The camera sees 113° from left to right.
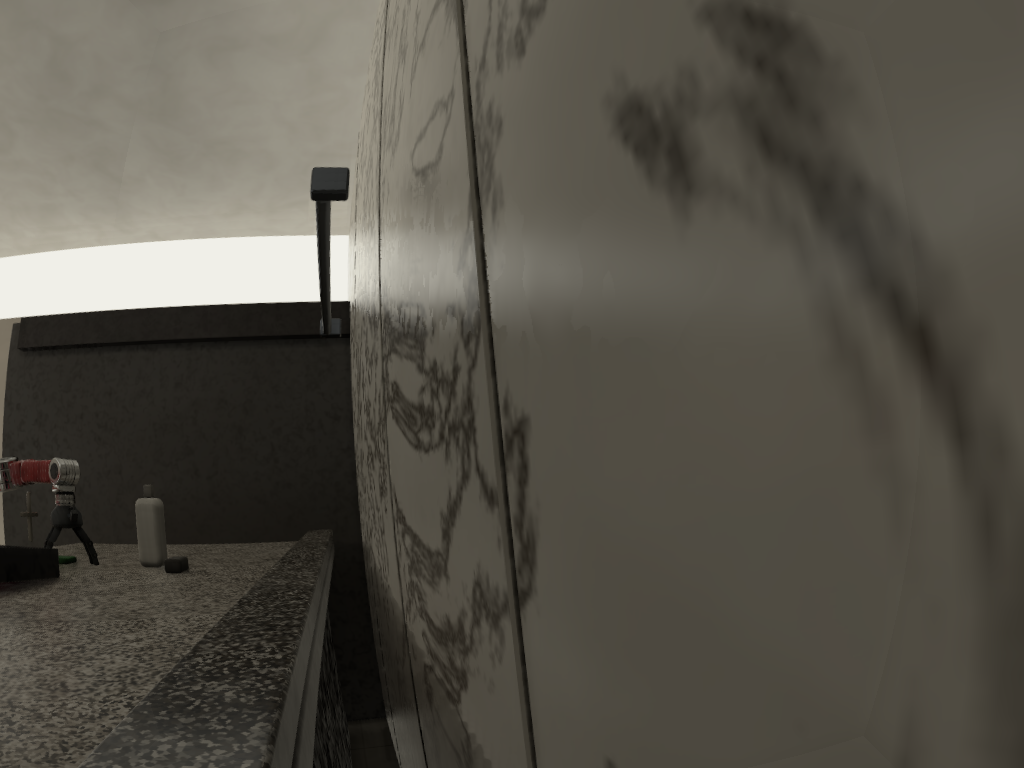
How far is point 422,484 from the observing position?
41.9 cm

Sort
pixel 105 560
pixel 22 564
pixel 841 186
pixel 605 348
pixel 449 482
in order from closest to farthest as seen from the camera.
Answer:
pixel 841 186
pixel 605 348
pixel 449 482
pixel 22 564
pixel 105 560

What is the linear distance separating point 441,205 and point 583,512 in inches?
9.40

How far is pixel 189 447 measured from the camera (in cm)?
189.4

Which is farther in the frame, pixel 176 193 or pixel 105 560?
pixel 176 193

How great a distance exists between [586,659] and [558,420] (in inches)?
2.98

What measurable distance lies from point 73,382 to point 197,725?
7.781 feet

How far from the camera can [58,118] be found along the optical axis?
6.915 ft

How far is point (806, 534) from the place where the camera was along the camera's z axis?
71mm

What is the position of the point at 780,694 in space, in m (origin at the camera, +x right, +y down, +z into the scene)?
(0.047, 0.054, 0.071)

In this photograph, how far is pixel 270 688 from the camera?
276mm

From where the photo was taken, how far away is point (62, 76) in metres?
1.82

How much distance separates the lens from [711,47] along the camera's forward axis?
0.269 feet

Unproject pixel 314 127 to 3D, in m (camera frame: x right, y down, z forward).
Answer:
(-1.301, -1.689, 2.974)

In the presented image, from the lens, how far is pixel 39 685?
265 millimetres

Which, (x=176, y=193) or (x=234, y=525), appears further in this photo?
(x=176, y=193)

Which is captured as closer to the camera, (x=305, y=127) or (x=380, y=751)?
(x=380, y=751)

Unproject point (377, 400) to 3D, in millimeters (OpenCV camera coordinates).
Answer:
(-219, 27, 828)

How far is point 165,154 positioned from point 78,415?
6.951 feet

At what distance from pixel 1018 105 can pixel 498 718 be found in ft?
0.99

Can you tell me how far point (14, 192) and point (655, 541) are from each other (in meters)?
4.88

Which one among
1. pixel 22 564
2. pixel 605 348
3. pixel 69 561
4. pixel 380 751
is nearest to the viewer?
pixel 605 348

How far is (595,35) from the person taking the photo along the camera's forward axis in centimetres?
12.3
